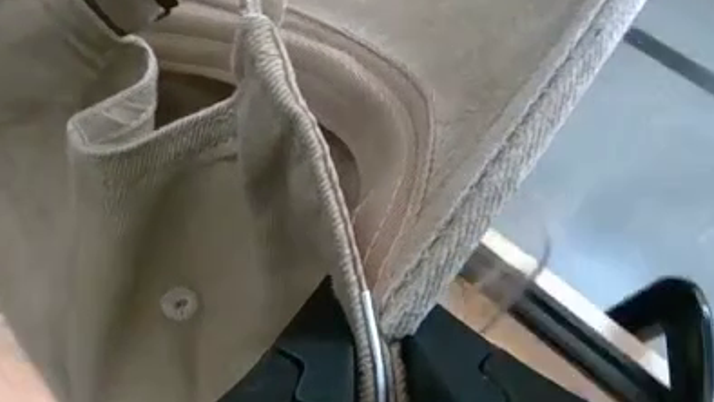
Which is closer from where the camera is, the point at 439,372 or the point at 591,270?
the point at 439,372

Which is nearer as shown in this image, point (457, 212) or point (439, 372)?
point (439, 372)

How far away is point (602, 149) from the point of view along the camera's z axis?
1.52 metres

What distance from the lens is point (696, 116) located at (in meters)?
1.60

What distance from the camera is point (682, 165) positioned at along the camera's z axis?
1.52m

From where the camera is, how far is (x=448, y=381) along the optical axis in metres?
0.07

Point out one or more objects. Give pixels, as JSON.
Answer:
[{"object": "brim", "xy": [522, 6]}]

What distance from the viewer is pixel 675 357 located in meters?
0.35

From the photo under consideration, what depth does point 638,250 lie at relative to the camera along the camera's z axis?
138.9 centimetres

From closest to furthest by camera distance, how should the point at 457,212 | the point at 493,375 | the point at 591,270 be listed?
the point at 493,375 < the point at 457,212 < the point at 591,270

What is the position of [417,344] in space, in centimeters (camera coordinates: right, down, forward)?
(0.8, 1.9, 7.8)

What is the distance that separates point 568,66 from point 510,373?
0.208 feet

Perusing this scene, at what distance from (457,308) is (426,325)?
31.6 centimetres

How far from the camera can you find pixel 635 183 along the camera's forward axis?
148.3cm

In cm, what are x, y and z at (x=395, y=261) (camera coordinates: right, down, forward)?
(0.6, 0.9, 8.9)

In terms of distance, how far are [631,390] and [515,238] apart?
0.11 meters

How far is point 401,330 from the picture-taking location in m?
0.08

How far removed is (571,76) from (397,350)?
60 mm
